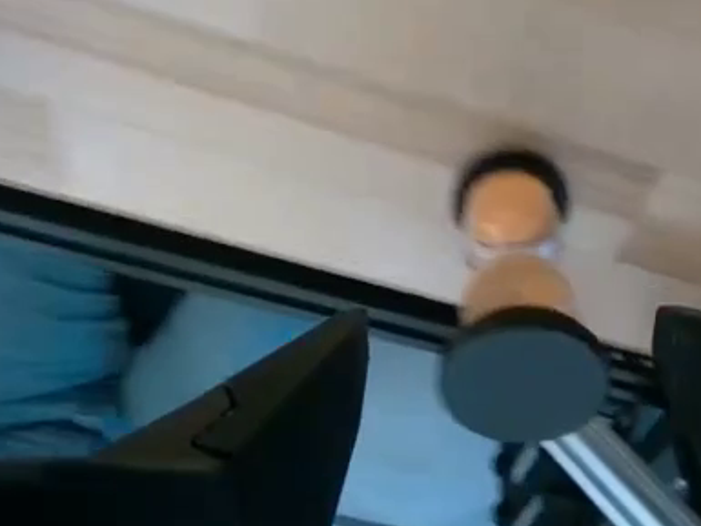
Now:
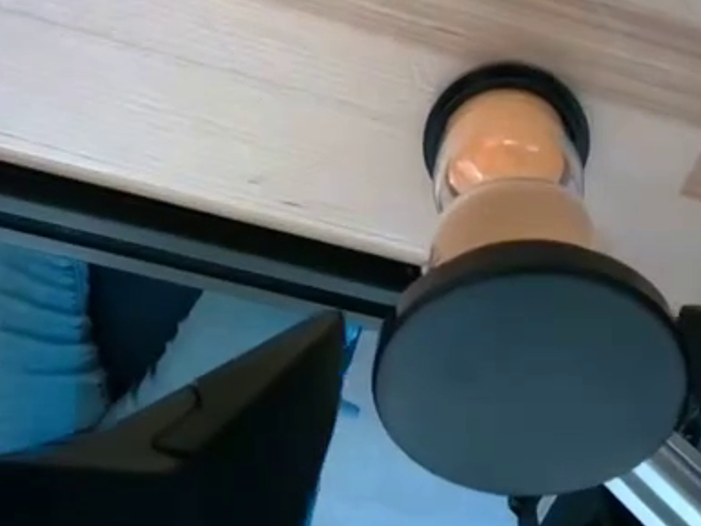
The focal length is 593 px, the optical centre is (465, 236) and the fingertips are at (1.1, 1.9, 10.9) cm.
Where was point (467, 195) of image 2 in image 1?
[490, 257]
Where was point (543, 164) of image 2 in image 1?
[540, 232]
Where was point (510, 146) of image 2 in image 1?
[517, 217]
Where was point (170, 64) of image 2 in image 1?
[259, 167]
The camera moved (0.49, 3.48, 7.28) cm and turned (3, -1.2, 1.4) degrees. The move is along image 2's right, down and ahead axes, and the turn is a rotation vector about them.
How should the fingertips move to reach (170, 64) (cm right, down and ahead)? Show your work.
Match in image 1: (259, 167)
Lens distortion: small
With the camera's turn undone = (259, 167) rotated by (-3, 1.2, -1.4) degrees = (272, 204)
Shift in y = 204 - 64 = 140 px
Pixels from centre = 204 - 236 = -32 px
Depth = (focal length × move down - pixels from centre × move ahead) / shift = (593 × 3.48 - (-32) × 7.28) / 140 = (2063.64 - (-232.96)) / 140 = 2296.6 / 140 = 16.4 cm
Right of the camera = (x - centre x) × depth / focal length = (170 - 465) × 16.4 / 593 = -8.2 cm
Down from the camera = (y - centre y) × depth / focal length = (64 - 236) × 16.4 / 593 = -4.8 cm
From the fingertips = (right, down, depth) - fingertips = (-8.2, -4.8, 16.4) - (1.1, 1.9, 10.9) = (-9.3, -6.7, 5.5) cm
Between the fingers? no
